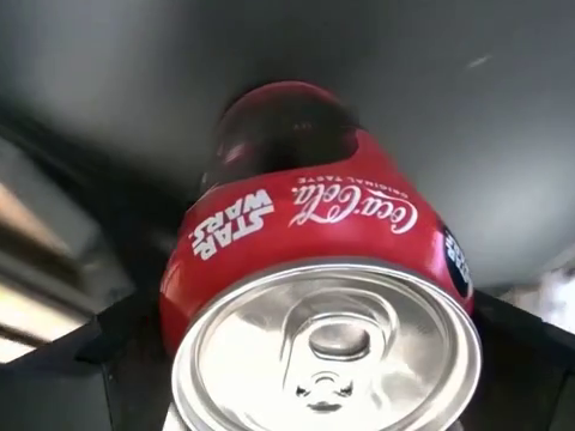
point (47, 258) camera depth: 18.0 centimeters
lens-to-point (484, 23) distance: 16.7 centimeters
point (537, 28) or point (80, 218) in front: Point (80, 218)
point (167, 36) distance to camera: 15.3 centimeters
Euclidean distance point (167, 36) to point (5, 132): 7.7 centimeters
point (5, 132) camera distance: 15.2 centimeters
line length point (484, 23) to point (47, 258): 22.3 centimeters
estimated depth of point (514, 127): 19.4 centimeters
